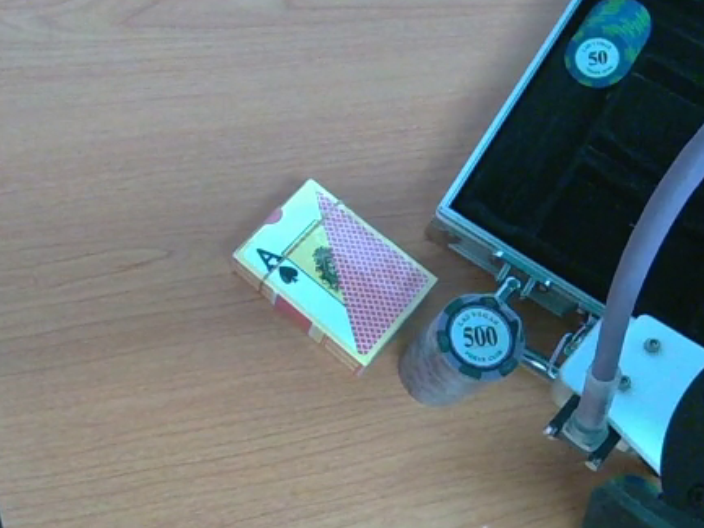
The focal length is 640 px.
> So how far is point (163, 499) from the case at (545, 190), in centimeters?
Around 27.0 centimeters.
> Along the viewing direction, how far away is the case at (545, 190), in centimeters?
Around 38.2 centimeters.
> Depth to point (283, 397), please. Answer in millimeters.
Around 327 millimeters.
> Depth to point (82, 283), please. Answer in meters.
Around 0.332 meters.
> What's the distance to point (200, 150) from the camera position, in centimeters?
Around 37.6 centimeters.
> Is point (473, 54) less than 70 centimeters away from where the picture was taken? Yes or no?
Yes.
